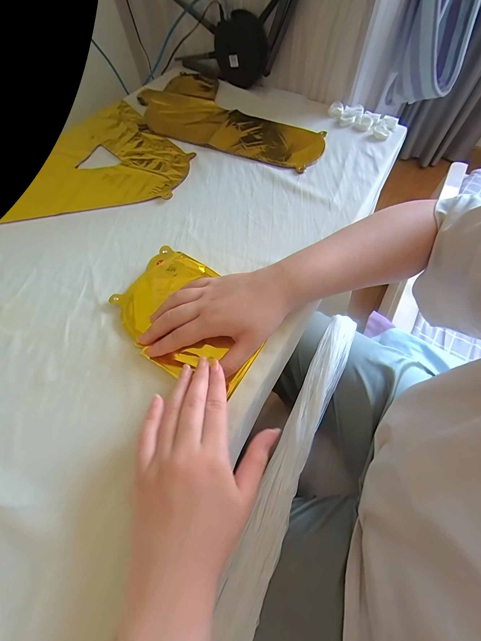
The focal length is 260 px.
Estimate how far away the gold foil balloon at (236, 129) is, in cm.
52.6
